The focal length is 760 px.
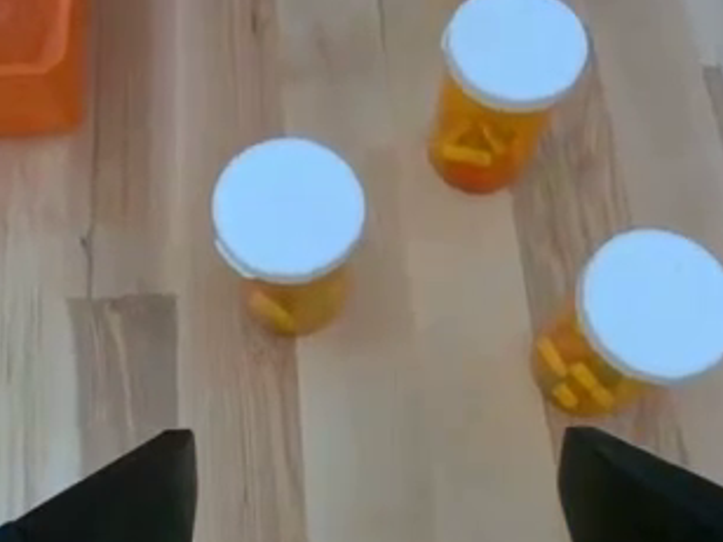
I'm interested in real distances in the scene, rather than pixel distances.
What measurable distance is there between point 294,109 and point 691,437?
196 millimetres

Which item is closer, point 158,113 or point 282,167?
point 282,167

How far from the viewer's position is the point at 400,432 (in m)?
0.27

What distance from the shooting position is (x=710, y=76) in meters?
0.33

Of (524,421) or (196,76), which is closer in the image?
(524,421)

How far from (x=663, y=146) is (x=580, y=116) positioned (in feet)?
0.12

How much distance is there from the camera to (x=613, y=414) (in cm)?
27.3

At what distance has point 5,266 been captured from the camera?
0.920 ft

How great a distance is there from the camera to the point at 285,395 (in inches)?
10.57

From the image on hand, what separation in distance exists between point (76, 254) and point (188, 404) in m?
0.07

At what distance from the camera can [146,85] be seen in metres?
0.32

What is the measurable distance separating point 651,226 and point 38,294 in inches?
9.29

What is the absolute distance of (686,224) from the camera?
306 mm

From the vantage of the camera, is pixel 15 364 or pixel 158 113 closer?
pixel 15 364

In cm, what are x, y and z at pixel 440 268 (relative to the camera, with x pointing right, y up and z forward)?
(2.9, 0.0, 29.1)

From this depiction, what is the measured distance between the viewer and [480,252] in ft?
0.97

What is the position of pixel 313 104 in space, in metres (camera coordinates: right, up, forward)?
(-0.020, 0.068, 0.317)

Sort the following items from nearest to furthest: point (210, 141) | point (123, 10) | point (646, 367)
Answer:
point (646, 367) < point (210, 141) < point (123, 10)

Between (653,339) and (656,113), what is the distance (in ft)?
0.47

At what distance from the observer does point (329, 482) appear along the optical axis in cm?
25.8

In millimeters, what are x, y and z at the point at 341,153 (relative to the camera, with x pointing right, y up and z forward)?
(-9, 46, 309)

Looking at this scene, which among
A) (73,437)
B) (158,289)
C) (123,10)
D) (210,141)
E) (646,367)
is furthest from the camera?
(123,10)

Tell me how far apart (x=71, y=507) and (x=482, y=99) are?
0.20 metres
